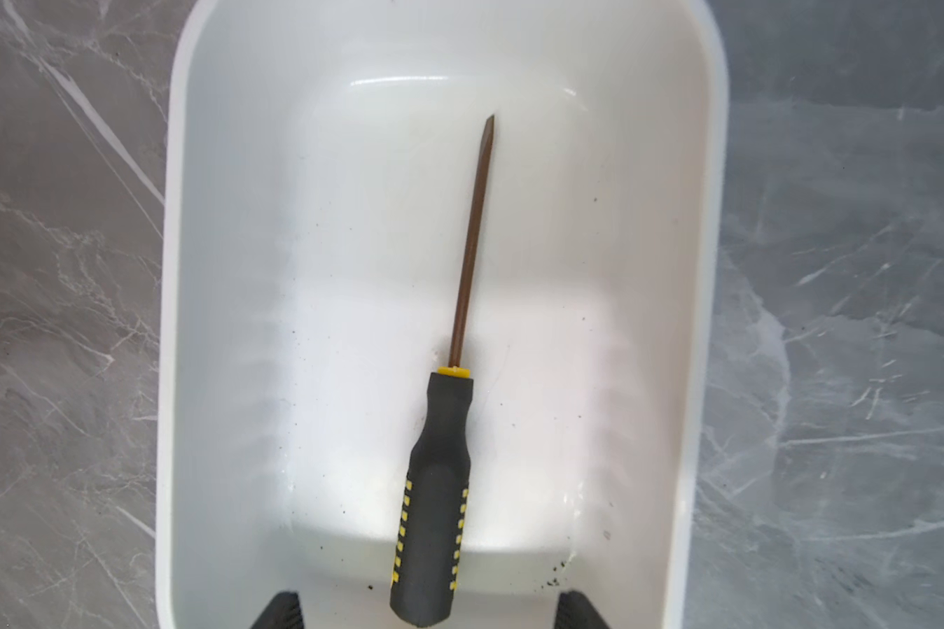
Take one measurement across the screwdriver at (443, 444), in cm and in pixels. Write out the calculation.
True size ≈ 19.1 cm
Edges: (418, 626), (490, 117)
Size in the image = √((490 − 418)² + (626 − 117)²) = 514 px
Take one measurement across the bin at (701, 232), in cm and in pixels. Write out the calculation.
True size ≈ 16.4 cm
Edges: (159, 348), (706, 367)
Size in the image = √((706 − 159)² + (367 − 348)²) = 547 px
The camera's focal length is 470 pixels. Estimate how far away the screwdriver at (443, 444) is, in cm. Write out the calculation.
Depth = focal length × true size ÷ size in the image = 470 × 19.1 ÷ 514 = 17.5 cm
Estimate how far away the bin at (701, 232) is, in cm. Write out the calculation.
Depth = focal length × true size ÷ size in the image = 470 × 16.4 ÷ 547 = 14.1 cm
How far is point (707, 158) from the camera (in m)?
0.130
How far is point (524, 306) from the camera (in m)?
0.200
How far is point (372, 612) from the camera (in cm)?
20.3
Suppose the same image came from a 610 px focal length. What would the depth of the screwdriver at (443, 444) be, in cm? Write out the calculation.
Depth = focal length × true size ÷ size in the image = 610 × 19.1 ÷ 514 = 22.7 cm
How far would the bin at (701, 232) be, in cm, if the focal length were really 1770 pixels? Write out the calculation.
Depth = focal length × true size ÷ size in the image = 1770 × 16.4 ÷ 547 = 53.1 cm
